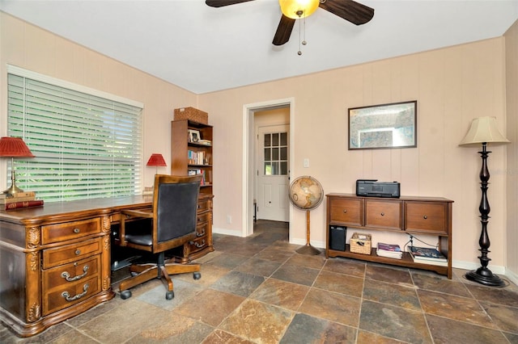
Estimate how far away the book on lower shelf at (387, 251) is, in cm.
257.6
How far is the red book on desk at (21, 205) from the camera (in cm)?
181.7
